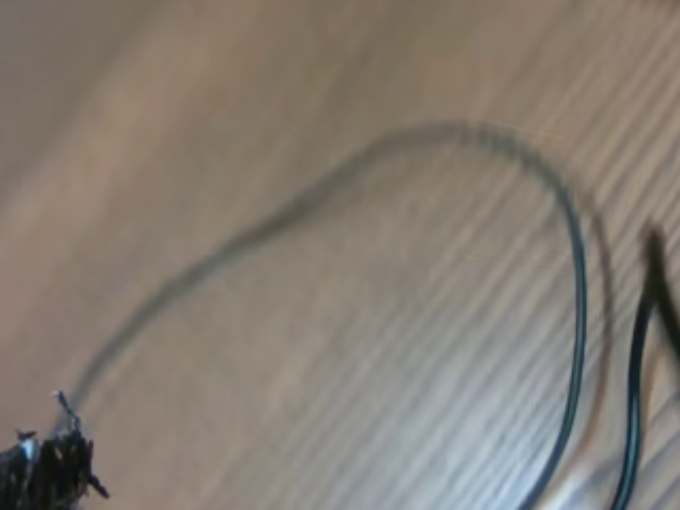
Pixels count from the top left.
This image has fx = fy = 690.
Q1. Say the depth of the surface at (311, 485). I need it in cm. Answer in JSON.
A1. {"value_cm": 31.7}

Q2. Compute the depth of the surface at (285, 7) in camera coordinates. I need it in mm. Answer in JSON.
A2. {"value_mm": 416}

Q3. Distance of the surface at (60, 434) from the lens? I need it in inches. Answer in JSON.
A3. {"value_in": 15.5}

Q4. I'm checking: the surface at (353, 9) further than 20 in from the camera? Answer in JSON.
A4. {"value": false}

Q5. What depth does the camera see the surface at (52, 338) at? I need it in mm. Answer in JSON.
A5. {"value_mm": 420}

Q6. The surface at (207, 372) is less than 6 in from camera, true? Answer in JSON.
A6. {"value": false}

